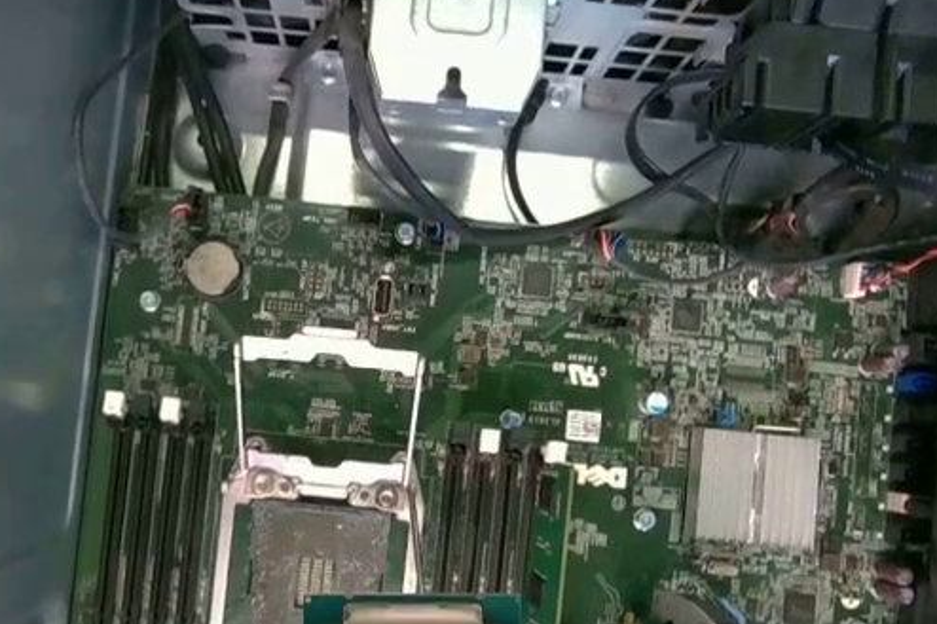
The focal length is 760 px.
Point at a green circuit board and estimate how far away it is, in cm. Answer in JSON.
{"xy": [571, 376], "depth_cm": 28.5}
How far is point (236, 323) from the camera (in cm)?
28.7
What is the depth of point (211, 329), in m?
0.287
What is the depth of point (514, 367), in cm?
28.6
